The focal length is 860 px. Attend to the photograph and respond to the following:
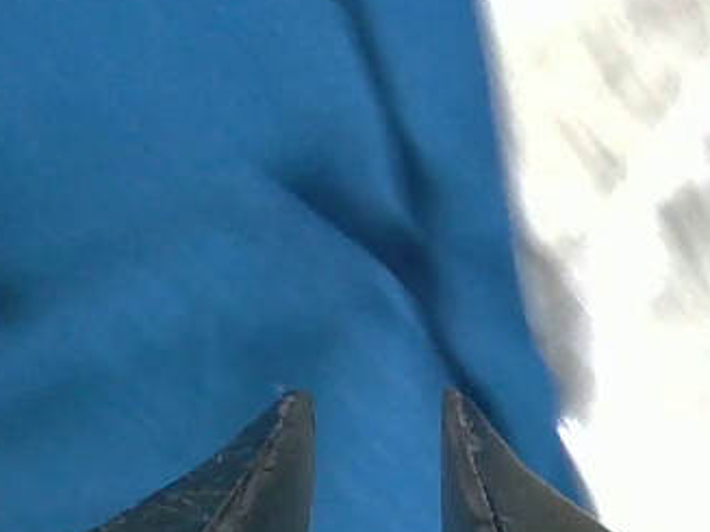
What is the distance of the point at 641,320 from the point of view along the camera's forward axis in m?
0.211

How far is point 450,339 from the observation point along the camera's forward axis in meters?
0.221

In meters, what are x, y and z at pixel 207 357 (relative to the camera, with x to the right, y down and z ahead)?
(-0.040, 0.025, 0.233)

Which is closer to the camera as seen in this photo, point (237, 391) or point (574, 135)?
point (574, 135)

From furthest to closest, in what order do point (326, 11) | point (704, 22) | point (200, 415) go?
1. point (200, 415)
2. point (326, 11)
3. point (704, 22)

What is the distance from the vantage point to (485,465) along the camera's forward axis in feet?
0.346

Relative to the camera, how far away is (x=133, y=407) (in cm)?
24.4

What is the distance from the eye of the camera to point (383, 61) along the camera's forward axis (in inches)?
8.35

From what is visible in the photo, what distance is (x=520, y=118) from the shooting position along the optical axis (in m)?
0.211

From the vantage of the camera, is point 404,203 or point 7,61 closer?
point 404,203

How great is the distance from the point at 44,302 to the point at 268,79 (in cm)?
8.9

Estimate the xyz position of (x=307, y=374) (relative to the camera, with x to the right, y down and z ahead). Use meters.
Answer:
(-0.012, 0.028, 0.223)

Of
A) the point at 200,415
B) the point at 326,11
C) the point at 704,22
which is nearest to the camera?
the point at 704,22

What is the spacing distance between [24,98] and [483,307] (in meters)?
0.140

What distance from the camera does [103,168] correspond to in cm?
23.8

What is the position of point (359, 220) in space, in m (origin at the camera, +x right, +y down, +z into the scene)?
(0.001, -0.011, 0.217)

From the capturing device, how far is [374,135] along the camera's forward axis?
21.4 centimetres

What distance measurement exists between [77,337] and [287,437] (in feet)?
0.447

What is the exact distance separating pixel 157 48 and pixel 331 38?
4.9 centimetres

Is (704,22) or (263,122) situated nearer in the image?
(704,22)

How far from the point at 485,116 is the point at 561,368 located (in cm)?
6.8

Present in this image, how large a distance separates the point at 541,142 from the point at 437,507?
10.3 cm

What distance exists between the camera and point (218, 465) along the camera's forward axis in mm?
109
